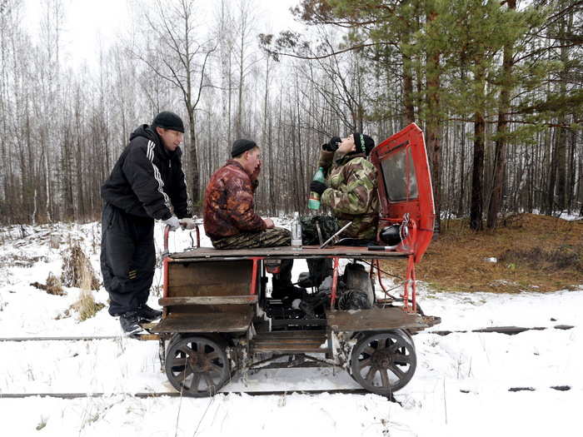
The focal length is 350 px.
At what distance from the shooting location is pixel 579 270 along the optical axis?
759 centimetres

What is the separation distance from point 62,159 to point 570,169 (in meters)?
34.3

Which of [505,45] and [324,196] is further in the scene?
[505,45]

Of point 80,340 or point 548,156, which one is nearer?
point 80,340

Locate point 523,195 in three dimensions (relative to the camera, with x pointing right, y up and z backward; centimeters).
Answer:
(1779, 179, -2661)

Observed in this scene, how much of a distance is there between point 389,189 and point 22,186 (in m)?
23.9

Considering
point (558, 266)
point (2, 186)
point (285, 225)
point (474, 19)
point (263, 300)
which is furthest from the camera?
point (2, 186)

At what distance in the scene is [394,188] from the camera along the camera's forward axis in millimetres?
4445

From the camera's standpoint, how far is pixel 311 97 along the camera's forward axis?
77.7 feet

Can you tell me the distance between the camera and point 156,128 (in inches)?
166

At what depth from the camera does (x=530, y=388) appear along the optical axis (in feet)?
10.5

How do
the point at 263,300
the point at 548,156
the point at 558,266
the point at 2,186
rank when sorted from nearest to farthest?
1. the point at 263,300
2. the point at 558,266
3. the point at 2,186
4. the point at 548,156

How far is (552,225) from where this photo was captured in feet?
41.4

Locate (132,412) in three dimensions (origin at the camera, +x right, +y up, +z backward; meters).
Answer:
(-1.32, -1.61, -2.88)

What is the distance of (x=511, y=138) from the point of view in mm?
9094

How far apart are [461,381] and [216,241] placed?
286cm

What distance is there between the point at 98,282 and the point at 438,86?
840cm

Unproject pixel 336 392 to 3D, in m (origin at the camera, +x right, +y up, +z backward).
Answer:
(0.42, -1.62, -3.22)

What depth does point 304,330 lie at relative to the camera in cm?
375

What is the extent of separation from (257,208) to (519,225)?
17560mm

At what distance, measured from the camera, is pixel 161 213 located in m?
3.73

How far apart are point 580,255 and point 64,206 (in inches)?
1167

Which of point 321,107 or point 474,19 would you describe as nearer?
point 474,19
